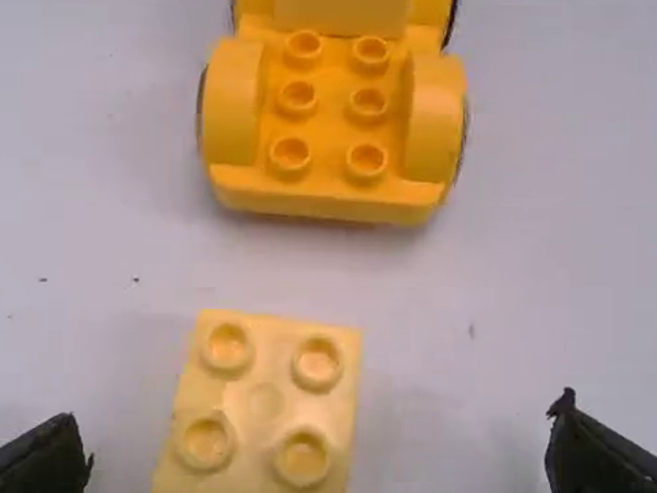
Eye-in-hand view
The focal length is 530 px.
[request] Left or right: where is the yellow block located at [249, 484] relative to the jaws?
[reply] left
